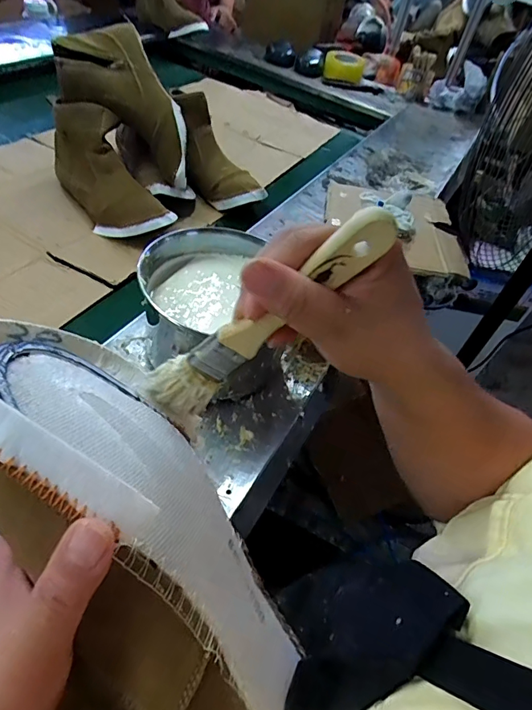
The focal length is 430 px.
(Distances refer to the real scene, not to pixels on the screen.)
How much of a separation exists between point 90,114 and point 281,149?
0.546m

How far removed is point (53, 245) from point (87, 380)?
57.5 cm

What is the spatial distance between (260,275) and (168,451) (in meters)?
0.101

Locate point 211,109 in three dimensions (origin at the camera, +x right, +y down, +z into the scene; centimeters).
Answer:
(-15.0, -67.7, 119.6)

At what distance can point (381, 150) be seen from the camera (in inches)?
43.14

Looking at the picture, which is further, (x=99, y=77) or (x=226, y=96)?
(x=226, y=96)

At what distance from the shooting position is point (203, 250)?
515mm

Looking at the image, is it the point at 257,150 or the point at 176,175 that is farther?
the point at 257,150

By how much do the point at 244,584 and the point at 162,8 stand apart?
199.1cm

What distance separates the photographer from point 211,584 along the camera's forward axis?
0.209m

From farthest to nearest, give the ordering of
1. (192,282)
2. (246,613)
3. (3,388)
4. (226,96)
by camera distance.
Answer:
(226,96) > (192,282) > (246,613) > (3,388)

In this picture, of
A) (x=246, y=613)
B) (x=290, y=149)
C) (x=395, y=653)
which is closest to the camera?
(x=395, y=653)

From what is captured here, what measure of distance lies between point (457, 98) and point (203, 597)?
66.94 inches

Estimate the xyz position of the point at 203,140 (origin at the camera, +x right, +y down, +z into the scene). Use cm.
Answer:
(-12.2, -41.9, 84.8)

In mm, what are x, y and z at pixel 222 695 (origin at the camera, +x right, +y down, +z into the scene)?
(-20, 154, 196)

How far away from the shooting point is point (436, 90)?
144.8cm

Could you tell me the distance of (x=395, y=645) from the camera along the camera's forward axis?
0.207 metres

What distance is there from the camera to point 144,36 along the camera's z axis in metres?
1.707

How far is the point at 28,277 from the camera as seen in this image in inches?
25.20

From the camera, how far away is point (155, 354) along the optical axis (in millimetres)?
487

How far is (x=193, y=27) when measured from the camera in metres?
1.589

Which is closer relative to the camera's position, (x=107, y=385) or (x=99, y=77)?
(x=107, y=385)

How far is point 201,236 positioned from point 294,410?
22.7 centimetres
